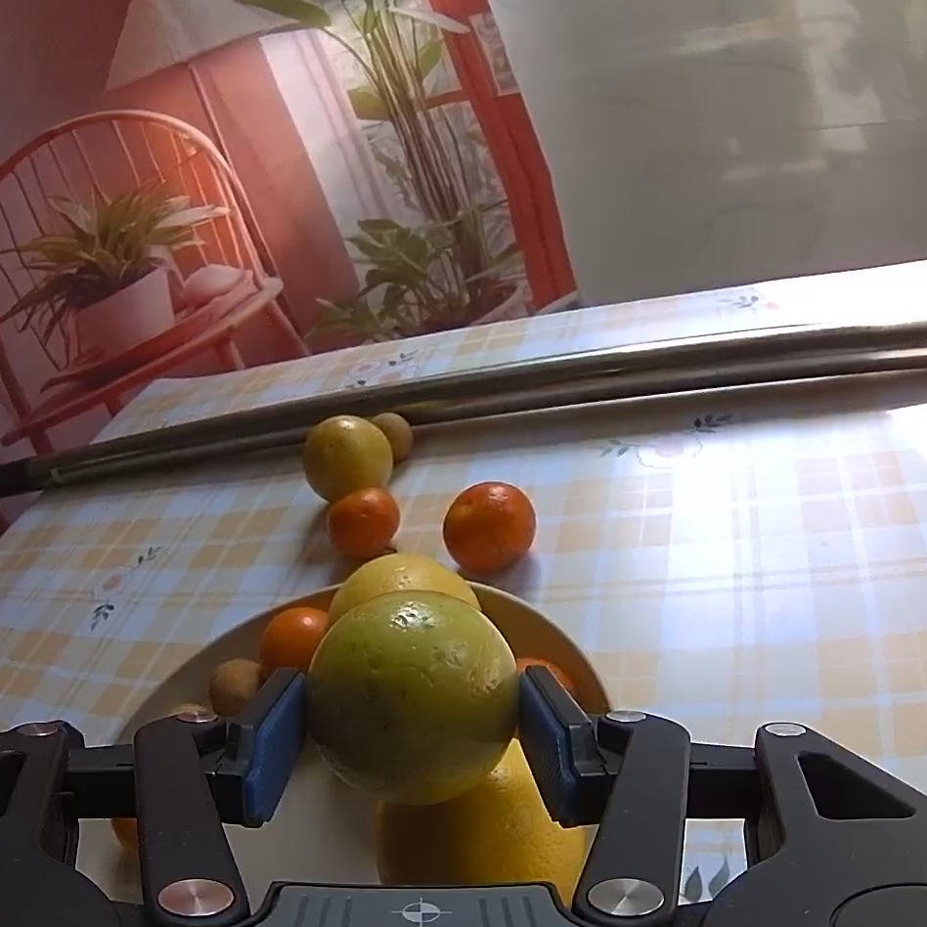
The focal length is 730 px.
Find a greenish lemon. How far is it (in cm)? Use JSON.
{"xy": [413, 700], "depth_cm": 12.4}
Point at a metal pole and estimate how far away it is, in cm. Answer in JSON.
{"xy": [642, 373], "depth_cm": 35.7}
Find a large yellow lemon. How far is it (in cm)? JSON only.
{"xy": [481, 837], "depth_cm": 13.9}
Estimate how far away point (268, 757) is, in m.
0.103
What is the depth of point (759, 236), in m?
1.247
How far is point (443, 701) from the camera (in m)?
0.125
